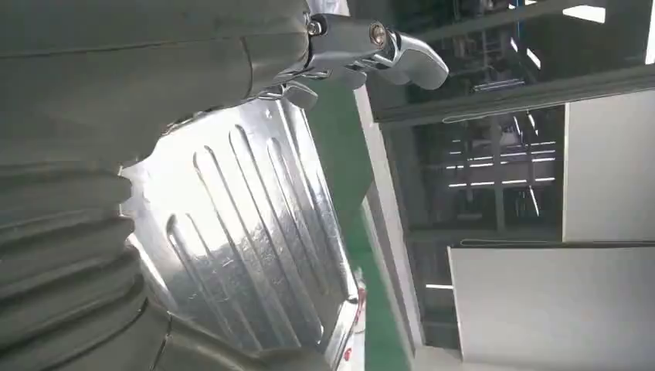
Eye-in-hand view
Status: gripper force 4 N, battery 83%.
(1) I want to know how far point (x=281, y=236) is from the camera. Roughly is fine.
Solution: 28 cm.
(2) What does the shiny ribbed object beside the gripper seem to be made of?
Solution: Shiny metal
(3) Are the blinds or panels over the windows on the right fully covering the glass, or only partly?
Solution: Only partly covering it
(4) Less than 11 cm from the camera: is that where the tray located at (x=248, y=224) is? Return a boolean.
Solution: False
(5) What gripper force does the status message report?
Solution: The reported gripper force is 4 N.
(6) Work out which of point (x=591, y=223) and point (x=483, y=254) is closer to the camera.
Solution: Point (x=591, y=223).
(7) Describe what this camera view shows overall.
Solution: A shiny ribbed metal object lies next to a grey robotic hand or gripper that fills much of the left side. Behind it are a green floor and a row of dark windows with pale panels, and the glass reflects bright indoor lights. The whole view appears turned on its side.
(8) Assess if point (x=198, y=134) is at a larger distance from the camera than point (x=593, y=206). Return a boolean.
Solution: False
